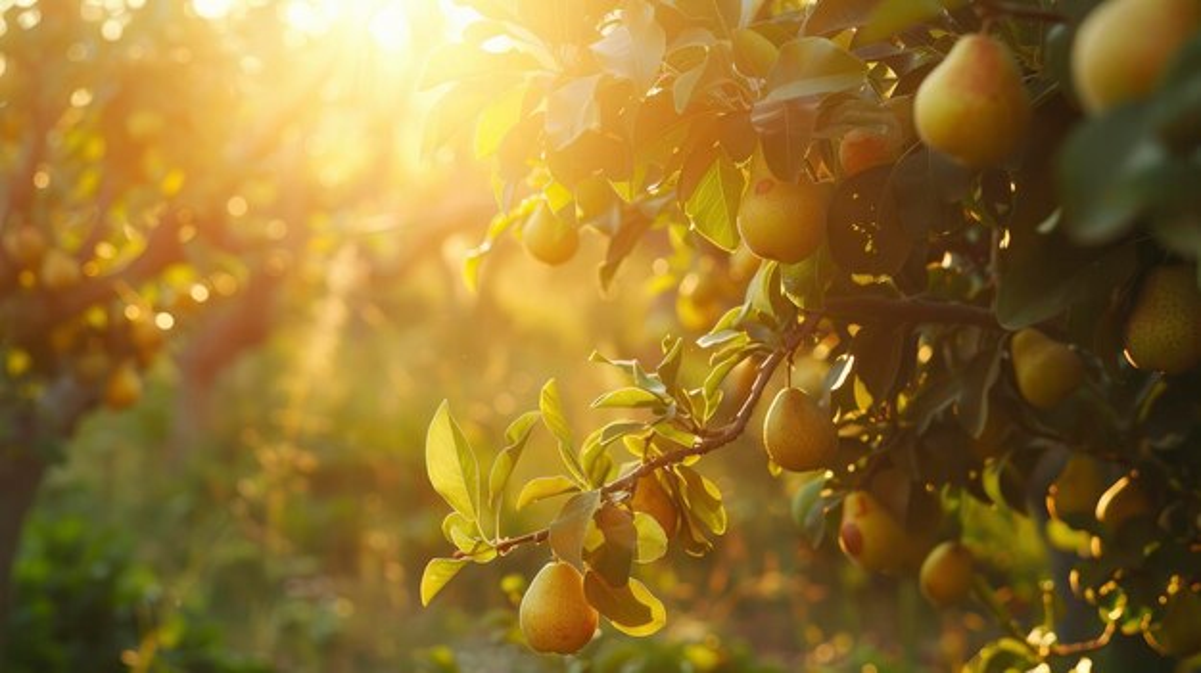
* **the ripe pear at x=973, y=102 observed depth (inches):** 46
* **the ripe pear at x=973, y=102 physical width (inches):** 3
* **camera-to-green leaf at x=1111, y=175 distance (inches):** 39
